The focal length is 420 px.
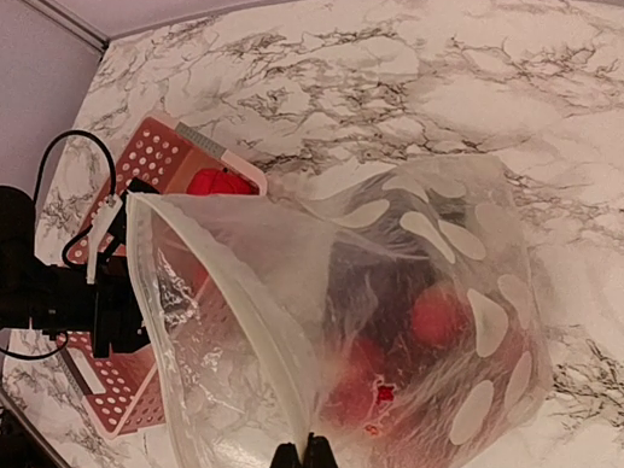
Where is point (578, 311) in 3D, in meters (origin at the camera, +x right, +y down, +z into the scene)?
(0.207, 0.058, 0.274)

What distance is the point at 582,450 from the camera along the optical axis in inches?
9.55

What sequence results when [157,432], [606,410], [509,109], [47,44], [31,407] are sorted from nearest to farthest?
[606,410], [509,109], [157,432], [31,407], [47,44]

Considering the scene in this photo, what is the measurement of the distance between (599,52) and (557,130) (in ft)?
0.342

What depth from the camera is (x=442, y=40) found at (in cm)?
38.4

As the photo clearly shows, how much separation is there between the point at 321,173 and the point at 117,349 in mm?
248

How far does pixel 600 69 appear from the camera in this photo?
0.306 metres

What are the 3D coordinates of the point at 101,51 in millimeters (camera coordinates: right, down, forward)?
(-444, -398, 758)

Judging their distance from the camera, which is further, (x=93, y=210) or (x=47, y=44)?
(x=47, y=44)

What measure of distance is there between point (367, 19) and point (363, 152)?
0.173 metres

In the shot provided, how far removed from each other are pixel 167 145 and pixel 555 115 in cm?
41.1

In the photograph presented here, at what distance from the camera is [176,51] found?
0.574 meters

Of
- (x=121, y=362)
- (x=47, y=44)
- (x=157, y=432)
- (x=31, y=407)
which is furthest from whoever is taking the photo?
(x=47, y=44)

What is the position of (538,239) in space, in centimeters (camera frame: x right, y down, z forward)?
(18.3, 0.3, 30.2)

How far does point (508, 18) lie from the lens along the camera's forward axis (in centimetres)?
35.8

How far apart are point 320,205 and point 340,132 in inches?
3.15

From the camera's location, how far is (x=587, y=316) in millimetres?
270

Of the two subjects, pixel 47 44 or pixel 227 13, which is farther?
pixel 47 44

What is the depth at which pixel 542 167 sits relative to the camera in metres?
0.314

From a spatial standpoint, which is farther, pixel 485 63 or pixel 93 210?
pixel 93 210

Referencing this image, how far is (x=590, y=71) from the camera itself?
31.0 cm

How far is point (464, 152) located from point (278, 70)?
244mm

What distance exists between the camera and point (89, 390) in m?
0.369
